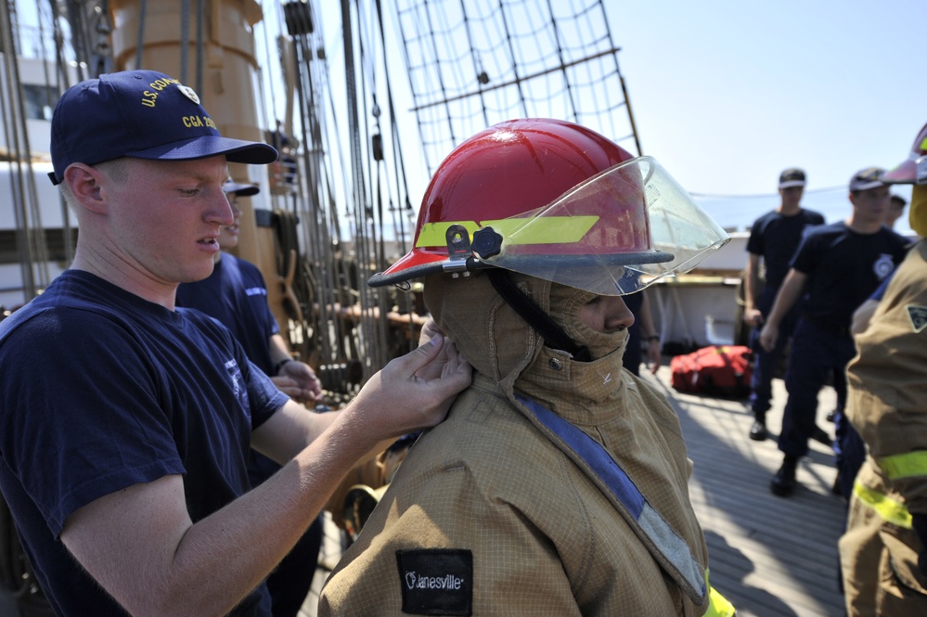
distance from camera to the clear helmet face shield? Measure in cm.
Depth: 79.4cm.
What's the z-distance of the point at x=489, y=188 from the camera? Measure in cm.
That's 81.4cm.
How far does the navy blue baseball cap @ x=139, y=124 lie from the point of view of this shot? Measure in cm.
It's 83.0cm away.
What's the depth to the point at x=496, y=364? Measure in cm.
81.7cm from the camera.
